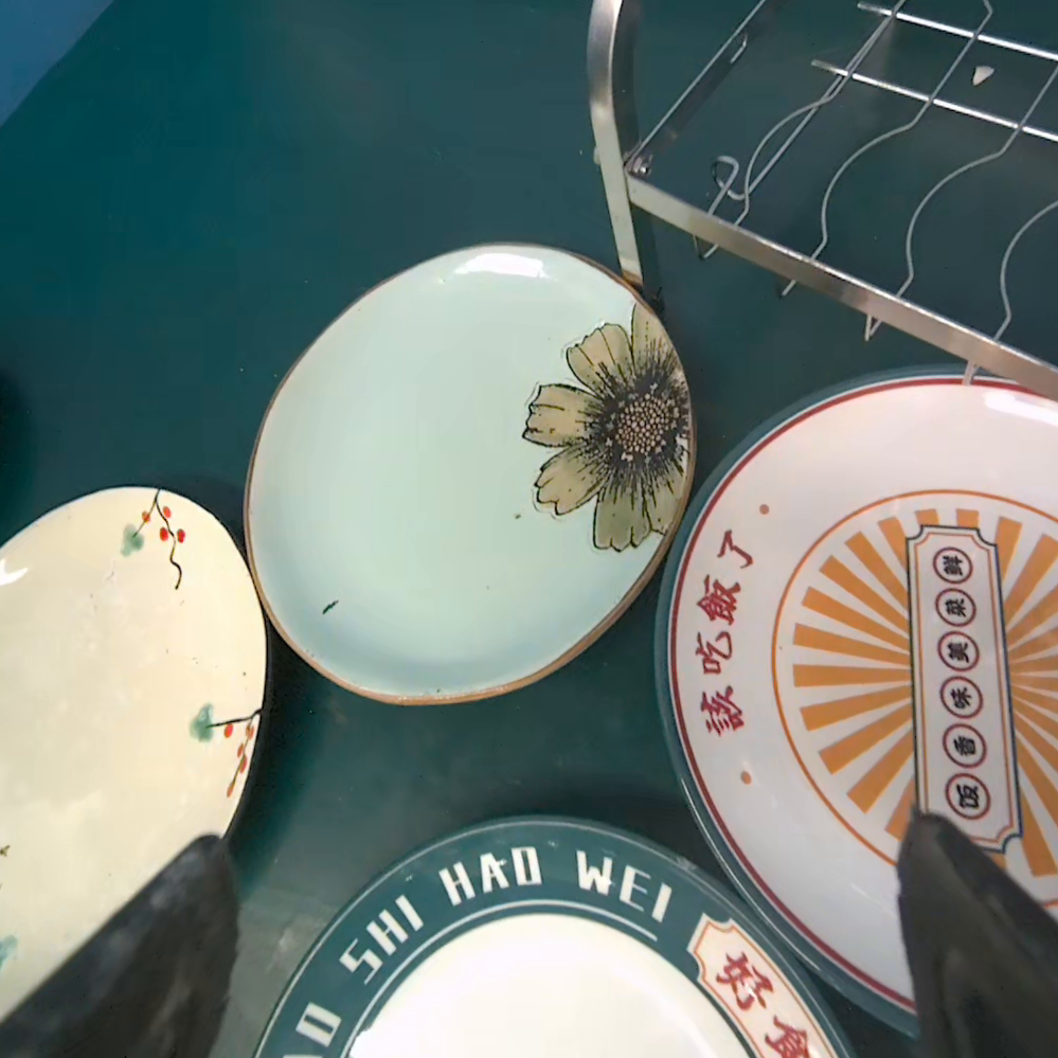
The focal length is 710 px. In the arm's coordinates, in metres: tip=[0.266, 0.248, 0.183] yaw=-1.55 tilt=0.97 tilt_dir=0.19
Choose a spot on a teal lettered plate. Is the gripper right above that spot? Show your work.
Teal lettered plate: pixel (537, 990)
Going straight down, the gripper lands at: (653, 857)
Error right in the picture ~ -0.042 m
Error up in the picture ~ -0.035 m
Picture right, in the arm's axes = (cos(yaw), sin(yaw)) = (cos(-1.55), sin(-1.55)) = (0.021, -1.000)
Picture up, in the arm's axes = (-sin(yaw), cos(yaw)) = (1.000, 0.021)
Move = error right * picture right + error up * picture up = -0.042 * (0.021, -1.000) + (-0.035) * (1.000, 0.021) = (-0.036, 0.041) m
New position = tip + move = (0.266, 0.248) + (-0.036, 0.041) = (0.230, 0.289) m
Length of the move = sqrt((-0.036)**2 + 0.041**2) = 0.055 m
Lined up (within 0.02 m)? 0.055 >= 0.02, so no
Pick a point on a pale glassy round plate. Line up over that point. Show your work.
Pale glassy round plate: pixel (473, 455)
Going straight down, the gripper lands at: (653, 857)
Error right in the picture ~ -0.070 m
Error up in the picture ~ 0.149 m
Picture right, in the arm's axes = (cos(yaw), sin(yaw)) = (cos(-1.55), sin(-1.55)) = (0.021, -1.000)
Picture up, in the arm's axes = (-sin(yaw), cos(yaw)) = (1.000, 0.021)
Move = error right * picture right + error up * picture up = -0.070 * (0.021, -1.000) + 0.149 * (1.000, 0.021) = (0.148, 0.073) m
New position = tip + move = (0.266, 0.248) + (0.148, 0.073) = (0.414, 0.321) m
Length of the move = sqrt(0.148**2 + 0.073**2) = 0.165 m
Already lined up (within 0.02 m)? 0.165 >= 0.02, so no
